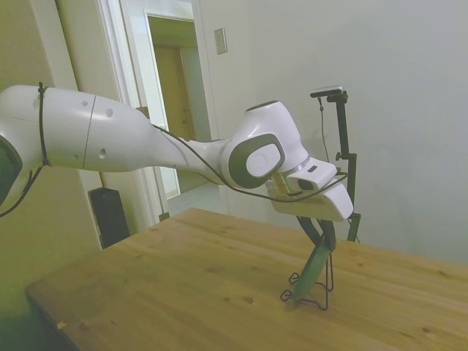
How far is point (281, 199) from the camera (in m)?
0.641
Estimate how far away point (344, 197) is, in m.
0.522
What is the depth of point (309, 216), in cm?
63.9
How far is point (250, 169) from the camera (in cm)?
48.3
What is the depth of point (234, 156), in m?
0.481
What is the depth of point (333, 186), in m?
0.519
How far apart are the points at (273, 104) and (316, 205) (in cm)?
21.1
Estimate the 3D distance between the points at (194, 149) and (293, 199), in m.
0.232
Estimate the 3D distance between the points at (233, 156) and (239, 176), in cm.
3.5
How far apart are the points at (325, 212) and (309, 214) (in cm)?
4.8
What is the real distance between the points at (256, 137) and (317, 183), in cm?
13.5
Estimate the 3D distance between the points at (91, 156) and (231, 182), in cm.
22.7
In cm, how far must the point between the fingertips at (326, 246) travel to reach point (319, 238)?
2.2
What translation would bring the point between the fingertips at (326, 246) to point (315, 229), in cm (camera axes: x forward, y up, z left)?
0.7, 3.5, 2.2
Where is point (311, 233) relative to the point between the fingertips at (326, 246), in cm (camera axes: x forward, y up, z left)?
0.1, 2.8, 3.2
